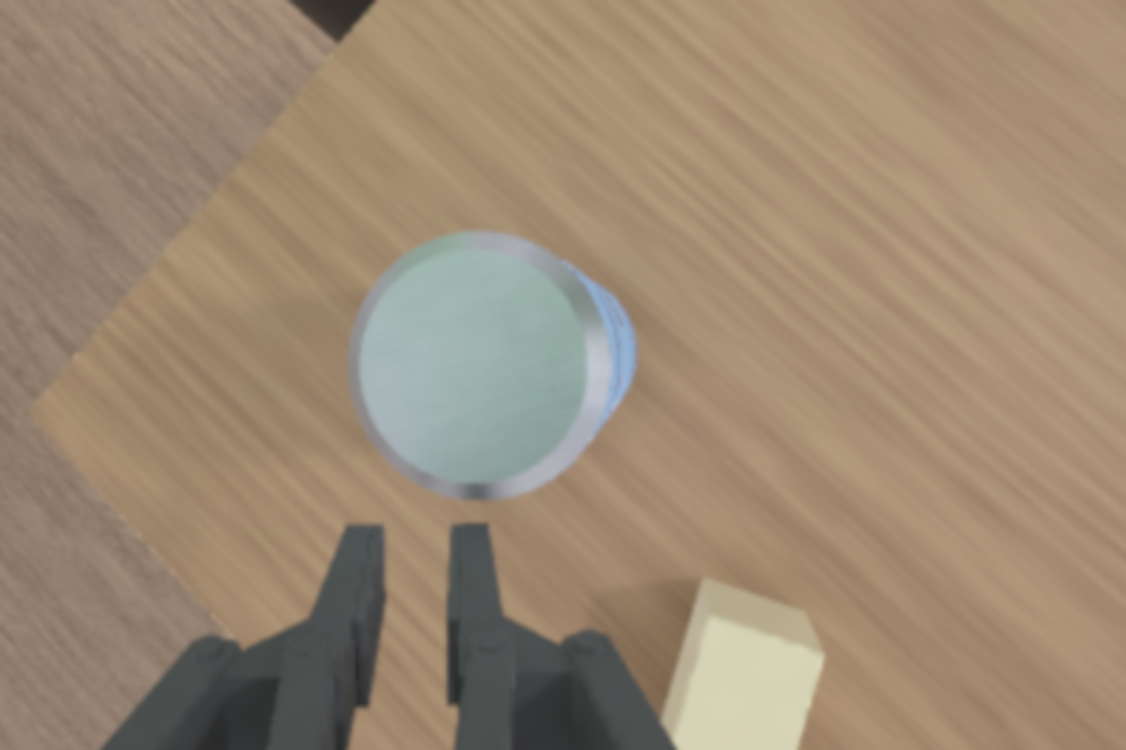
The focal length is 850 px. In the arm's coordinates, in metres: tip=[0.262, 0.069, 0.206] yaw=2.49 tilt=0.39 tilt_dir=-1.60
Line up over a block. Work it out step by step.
Block: pixel (743, 703)
Where the gripper would land: (525, 465)
Gap right in the image: about 0.070 m
Gap up in the image: about -0.059 m
Image right, in the arm's axes = (cos(yaw), sin(yaw)) = (cos(2.49), sin(2.49)) = (-0.795, 0.606)
Image up, in the arm's axes = (-sin(yaw), cos(yaw)) = (-0.606, -0.795)
Move = gap right * image right + gap up * image up = 0.070 * (-0.795, 0.606) + (-0.059) * (-0.606, -0.795) = (-0.020, 0.089) m
Goal = tip + move = (0.262, 0.069) + (-0.020, 0.089) = (0.242, 0.158) m
Distance to move = sqrt((-0.020)^2 + 0.089^2) = 0.091 m
Lined up to begin with (within 0.02 m)? 0.091 >= 0.02, so no
